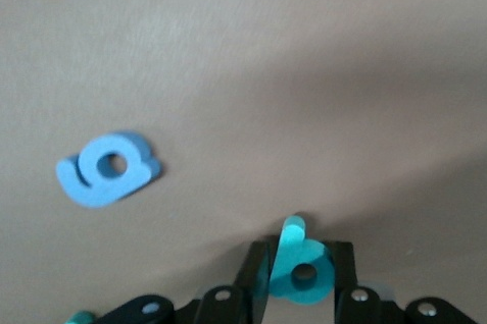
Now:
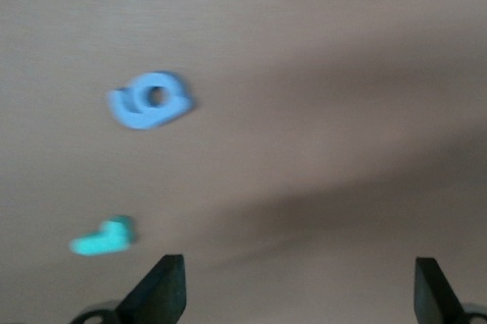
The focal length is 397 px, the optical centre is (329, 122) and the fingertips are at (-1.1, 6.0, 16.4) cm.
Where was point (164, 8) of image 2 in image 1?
[119, 53]
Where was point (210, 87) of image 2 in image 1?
[181, 146]
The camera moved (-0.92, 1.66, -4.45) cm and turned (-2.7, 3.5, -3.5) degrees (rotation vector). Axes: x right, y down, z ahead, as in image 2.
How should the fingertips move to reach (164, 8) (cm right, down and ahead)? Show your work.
In image 1: (119, 53)
Lens distortion: small
Without the rotation = (119, 53) rotated by (2.7, -3.5, 3.5) degrees = (90, 17)
Shift in x = 90 - 164 = -74 px
Pixels from centre = 90 - 329 = -239 px
Depth = (focal length * move right - pixels from centre * move ahead) / shift = (397 * (-0.92) - (-239) * (-4.45)) / (-74) = (-365.24 - 1063.55) / (-74) = -1428.79 / (-74) = 19.3 cm
Right of the camera = (x - centre x) * depth / focal length = (164 - 329) * 19.3 / 397 = -8.0 cm
Down from the camera = (y - centre y) * depth / focal length = (8 - 122) * 19.3 / 397 = -5.5 cm
Offset = (right, down, depth) - fingertips = (-8.0, -5.5, 19.3) - (-1.1, 6.0, 16.4) = (-6.9, -11.5, 2.9) cm
Would closing now pinch that exact spot? no
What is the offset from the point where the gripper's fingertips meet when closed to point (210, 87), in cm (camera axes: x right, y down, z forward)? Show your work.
In image 1: (181, 146)
Lens distortion: small
Without the rotation = (181, 146) rotated by (2.7, -3.5, 3.5) degrees = (152, 118)
Shift in x = 152 - 210 = -58 px
Pixels from centre = 152 - 329 = -177 px
Depth = (focal length * move right - pixels from centre * move ahead) / shift = (397 * (-0.92) - (-177) * (-4.45)) / (-58) = (-365.24 - 787.65) / (-58) = -1152.89 / (-58) = 19.9 cm
Right of the camera = (x - centre x) * depth / focal length = (210 - 329) * 19.9 / 397 = -6.0 cm
Down from the camera = (y - centre y) * depth / focal length = (87 - 122) * 19.9 / 397 = -1.8 cm
Offset = (right, down, depth) - fingertips = (-6.0, -1.8, 19.9) - (-1.1, 6.0, 16.4) = (-4.9, -7.8, 3.5) cm
Would closing now pinch that exact spot? no
